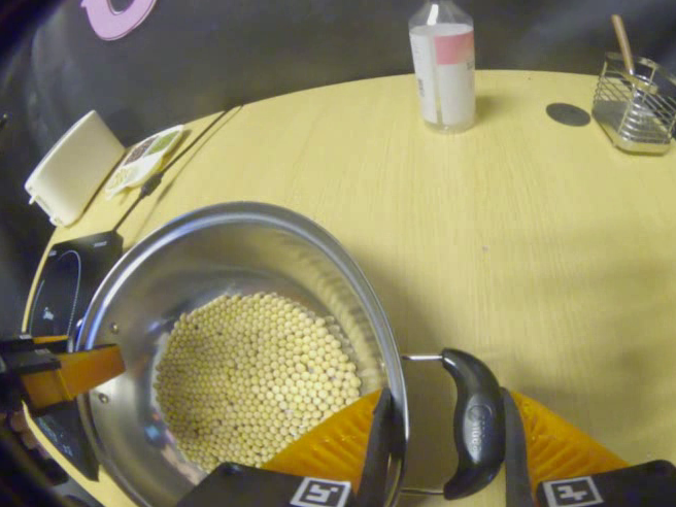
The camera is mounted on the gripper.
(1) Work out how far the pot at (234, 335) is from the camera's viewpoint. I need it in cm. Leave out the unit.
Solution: 24.6
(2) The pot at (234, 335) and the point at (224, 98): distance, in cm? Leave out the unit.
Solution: 48.0
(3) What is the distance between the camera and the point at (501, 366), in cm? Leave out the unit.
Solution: 17.8
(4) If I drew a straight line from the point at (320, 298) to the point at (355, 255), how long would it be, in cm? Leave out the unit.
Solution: 6.0
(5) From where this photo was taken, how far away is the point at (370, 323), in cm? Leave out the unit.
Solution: 15.1
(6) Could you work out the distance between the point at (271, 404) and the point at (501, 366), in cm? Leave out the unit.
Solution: 15.8
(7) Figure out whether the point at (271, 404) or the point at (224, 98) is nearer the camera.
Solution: point at (271, 404)
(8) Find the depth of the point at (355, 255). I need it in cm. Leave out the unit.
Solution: 26.3
